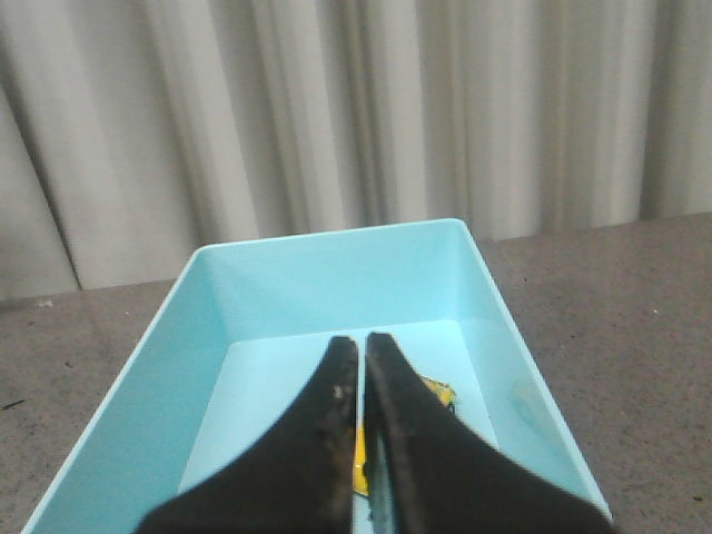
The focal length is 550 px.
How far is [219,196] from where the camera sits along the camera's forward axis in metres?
0.645

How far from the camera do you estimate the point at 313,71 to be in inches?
23.18

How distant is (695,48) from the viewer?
588mm

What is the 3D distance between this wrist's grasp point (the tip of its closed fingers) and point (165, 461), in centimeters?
28.7

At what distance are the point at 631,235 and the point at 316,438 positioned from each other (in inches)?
25.15

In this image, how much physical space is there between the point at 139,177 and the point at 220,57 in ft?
0.528

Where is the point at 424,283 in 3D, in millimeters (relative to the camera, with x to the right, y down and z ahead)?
(61, 34, 492)

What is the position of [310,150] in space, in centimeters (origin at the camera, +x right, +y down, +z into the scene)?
(-5.3, -10.8, 63.1)

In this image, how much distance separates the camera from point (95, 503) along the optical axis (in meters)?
0.273

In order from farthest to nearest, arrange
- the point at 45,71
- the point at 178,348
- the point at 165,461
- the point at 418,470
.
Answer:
the point at 45,71 > the point at 178,348 > the point at 165,461 > the point at 418,470

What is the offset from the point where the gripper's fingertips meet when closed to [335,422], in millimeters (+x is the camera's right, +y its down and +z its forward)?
(-3, -8, -40)

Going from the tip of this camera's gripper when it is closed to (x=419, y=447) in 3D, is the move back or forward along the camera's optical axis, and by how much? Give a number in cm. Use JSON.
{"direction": "back", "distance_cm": 4.7}

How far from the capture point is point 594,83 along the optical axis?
619 mm

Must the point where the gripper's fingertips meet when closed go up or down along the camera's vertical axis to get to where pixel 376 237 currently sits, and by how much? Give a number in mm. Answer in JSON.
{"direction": "up", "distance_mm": 39}

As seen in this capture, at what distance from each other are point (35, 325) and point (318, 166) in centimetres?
35.2

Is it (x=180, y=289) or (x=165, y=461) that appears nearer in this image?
(x=165, y=461)

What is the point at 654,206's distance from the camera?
66.7 centimetres

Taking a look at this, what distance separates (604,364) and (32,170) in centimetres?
60.4

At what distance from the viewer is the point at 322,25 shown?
56.5 centimetres

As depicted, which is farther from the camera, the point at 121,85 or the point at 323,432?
the point at 121,85

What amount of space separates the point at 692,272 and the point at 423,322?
273 mm

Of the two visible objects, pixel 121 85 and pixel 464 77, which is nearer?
pixel 121 85

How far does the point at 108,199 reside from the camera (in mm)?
621

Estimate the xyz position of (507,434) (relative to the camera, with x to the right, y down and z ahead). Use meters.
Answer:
(0.093, 0.117, 0.341)

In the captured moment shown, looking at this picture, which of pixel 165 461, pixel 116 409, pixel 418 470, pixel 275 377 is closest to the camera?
pixel 418 470

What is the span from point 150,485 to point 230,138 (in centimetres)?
38.0

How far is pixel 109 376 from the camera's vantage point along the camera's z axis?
49.6cm
